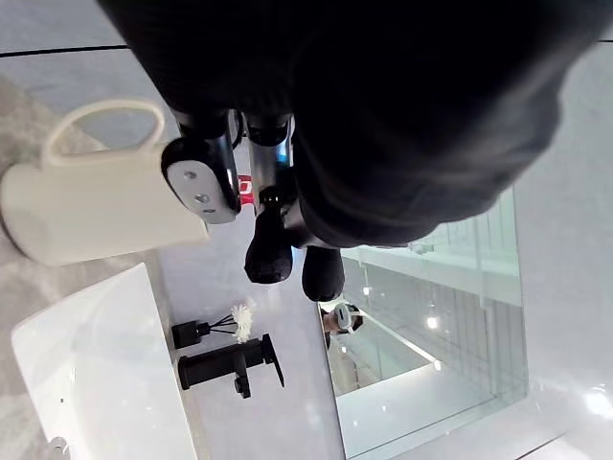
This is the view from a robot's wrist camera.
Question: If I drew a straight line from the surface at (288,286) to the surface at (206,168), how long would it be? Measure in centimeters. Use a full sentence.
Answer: From the surface at (288,286) to the surface at (206,168) it is 58.0 cm.

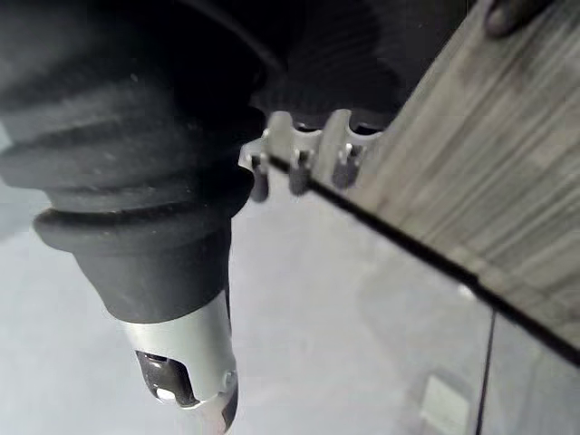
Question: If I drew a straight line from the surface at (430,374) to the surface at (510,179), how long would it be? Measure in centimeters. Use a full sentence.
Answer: From the surface at (430,374) to the surface at (510,179) it is 43.6 cm.

